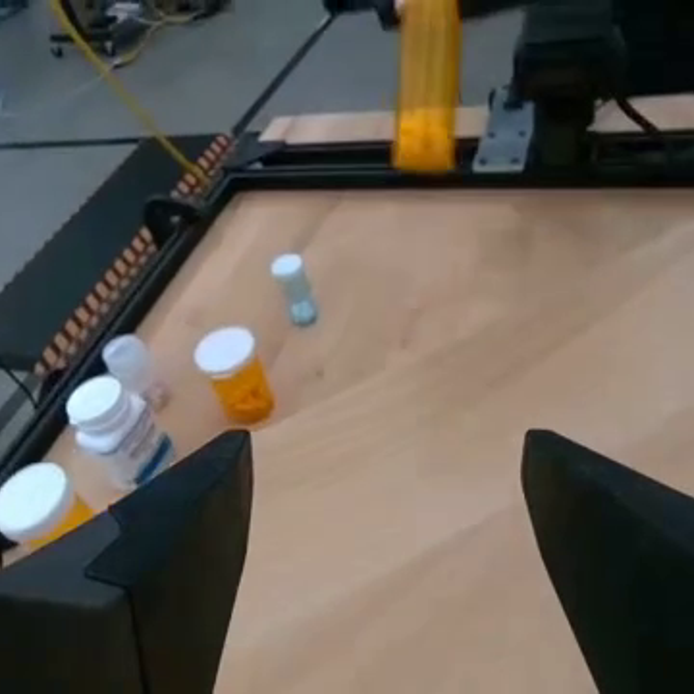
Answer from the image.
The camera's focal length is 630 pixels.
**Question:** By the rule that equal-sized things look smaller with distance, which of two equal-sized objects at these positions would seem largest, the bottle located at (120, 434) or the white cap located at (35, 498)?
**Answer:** the white cap

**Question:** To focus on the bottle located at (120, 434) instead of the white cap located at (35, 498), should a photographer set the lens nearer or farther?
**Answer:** farther

